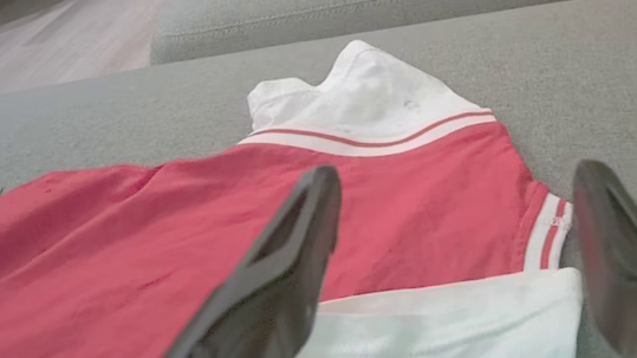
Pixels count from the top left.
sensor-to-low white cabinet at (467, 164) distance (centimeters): No low white cabinet in this image.
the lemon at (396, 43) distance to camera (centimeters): Not found.
